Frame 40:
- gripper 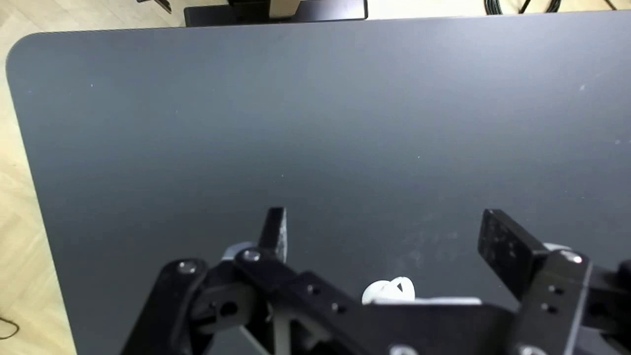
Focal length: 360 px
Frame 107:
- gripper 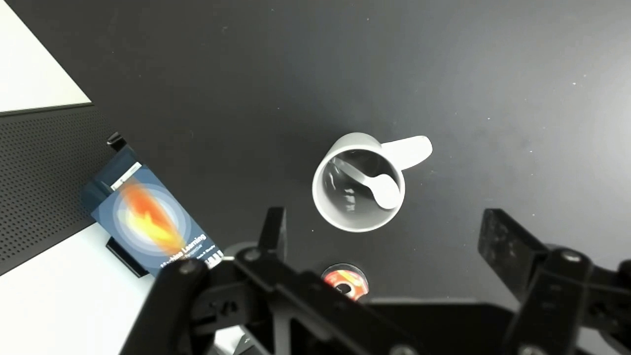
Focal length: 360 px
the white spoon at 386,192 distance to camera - 34.5 centimetres
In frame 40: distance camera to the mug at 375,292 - 60.4 centimetres
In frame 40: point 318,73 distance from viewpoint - 54.1 centimetres
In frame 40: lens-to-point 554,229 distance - 66.7 centimetres
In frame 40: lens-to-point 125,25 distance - 119.4 centimetres
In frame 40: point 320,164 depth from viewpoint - 57.1 centimetres
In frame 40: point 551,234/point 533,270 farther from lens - point 551,234
